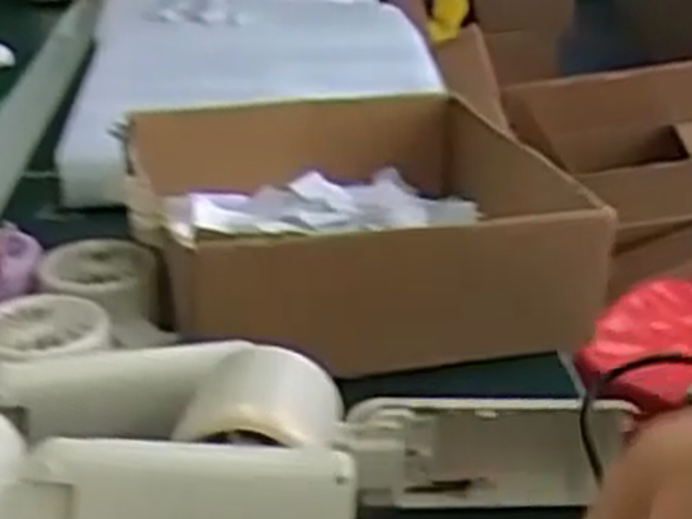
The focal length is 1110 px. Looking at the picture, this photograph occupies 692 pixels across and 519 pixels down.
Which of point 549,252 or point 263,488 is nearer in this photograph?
point 263,488

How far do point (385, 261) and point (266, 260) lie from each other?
5.1 cm

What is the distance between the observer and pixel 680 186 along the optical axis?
5.021 feet

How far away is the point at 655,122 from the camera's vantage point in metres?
1.669

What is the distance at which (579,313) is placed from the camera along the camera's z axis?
1.697 feet

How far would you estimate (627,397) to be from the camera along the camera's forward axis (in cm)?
41.6

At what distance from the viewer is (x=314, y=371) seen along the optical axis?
1.375 ft

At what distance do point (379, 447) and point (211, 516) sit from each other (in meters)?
0.065

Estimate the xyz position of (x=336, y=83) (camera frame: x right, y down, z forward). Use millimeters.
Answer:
(-7, -140, 883)

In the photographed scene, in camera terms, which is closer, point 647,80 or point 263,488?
point 263,488

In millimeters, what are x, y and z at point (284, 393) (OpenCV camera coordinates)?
(-23, 51, 427)

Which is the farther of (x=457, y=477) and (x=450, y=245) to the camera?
(x=450, y=245)

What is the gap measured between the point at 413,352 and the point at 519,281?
57 millimetres

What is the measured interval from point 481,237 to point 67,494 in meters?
0.210

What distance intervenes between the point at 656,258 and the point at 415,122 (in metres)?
1.043

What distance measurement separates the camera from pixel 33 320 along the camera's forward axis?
0.461 metres

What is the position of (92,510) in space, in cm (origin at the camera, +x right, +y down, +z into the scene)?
(-8.1, 8.0, 36.1)

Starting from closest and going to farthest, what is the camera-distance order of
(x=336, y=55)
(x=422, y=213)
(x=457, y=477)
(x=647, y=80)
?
(x=457, y=477)
(x=422, y=213)
(x=336, y=55)
(x=647, y=80)

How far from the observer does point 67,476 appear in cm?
35.8

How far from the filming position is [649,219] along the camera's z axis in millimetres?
1562

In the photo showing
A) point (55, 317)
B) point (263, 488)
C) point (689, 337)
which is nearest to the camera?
point (263, 488)

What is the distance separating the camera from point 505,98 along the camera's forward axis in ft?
5.054
